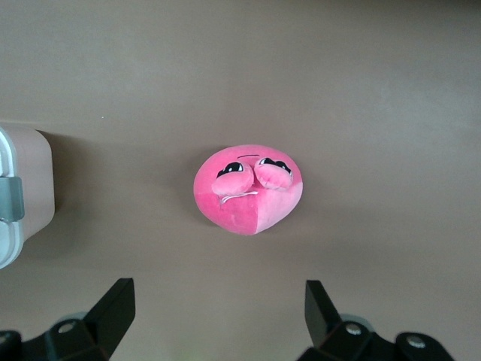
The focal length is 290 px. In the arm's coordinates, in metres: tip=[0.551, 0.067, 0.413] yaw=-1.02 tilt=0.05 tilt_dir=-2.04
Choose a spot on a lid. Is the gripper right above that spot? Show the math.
Lid: at (12, 210)
Spot straight below the gripper: (227, 197)
Offset right in the picture ≈ -0.309 m
Offset up in the picture ≈ -0.020 m
Picture right, in the arm's axes = (cos(yaw), sin(yaw)) = (cos(-1.02), sin(-1.02)) = (0.523, -0.852)
Picture up, in the arm's axes = (-sin(yaw), cos(yaw)) = (0.852, 0.523)
Move = offset right · picture right + offset up · picture up = -0.309 · (0.523, -0.852) + (-0.020) · (0.852, 0.523) = (-0.179, 0.253) m
New position = tip + move = (0.551, 0.067) + (-0.179, 0.253) = (0.372, 0.320) m
Distance to move = √((-0.179)² + 0.253²) = 0.310 m
Lined up (within 0.02 m)? 0.310 ≥ 0.02, so no
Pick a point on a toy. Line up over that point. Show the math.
Toy: at (248, 186)
Spot straight below the gripper: (227, 197)
Offset right in the picture ≈ 0.027 m
Offset up in the picture ≈ 0.016 m
Picture right, in the arm's axes = (cos(yaw), sin(yaw)) = (cos(-1.02), sin(-1.02)) = (0.523, -0.852)
Picture up, in the arm's axes = (-sin(yaw), cos(yaw)) = (0.852, 0.523)
Move = offset right · picture right + offset up · picture up = 0.027 · (0.523, -0.852) + 0.016 · (0.852, 0.523) = (0.028, -0.015) m
New position = tip + move = (0.551, 0.067) + (0.028, -0.015) = (0.579, 0.052) m
Distance to move = √(0.028² + (-0.015)²) = 0.032 m
Lined up before the move (within 0.02 m)? 0.032 ≥ 0.02, so no
